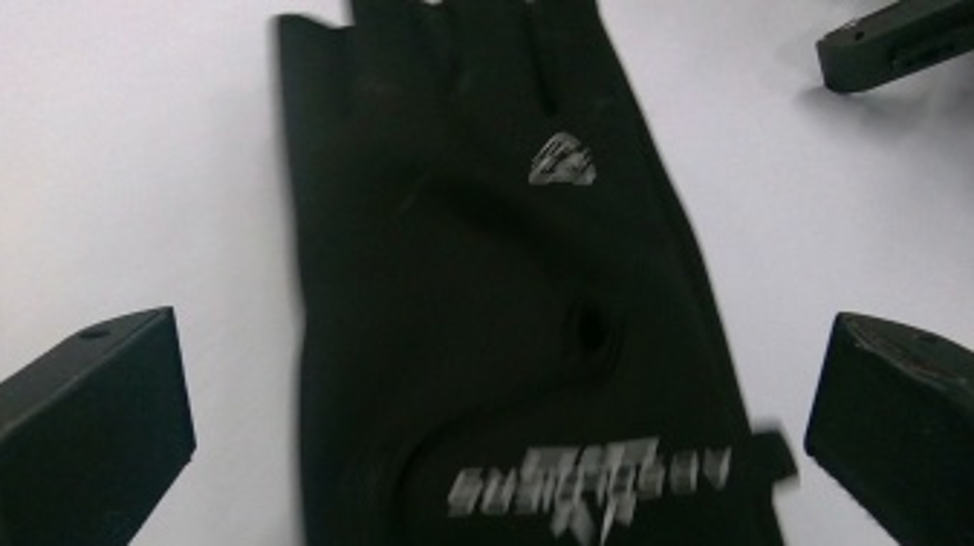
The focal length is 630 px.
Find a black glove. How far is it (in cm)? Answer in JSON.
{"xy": [527, 434], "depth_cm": 13.9}
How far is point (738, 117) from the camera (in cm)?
20.6
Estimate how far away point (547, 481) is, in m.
0.132
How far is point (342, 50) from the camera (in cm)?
19.1
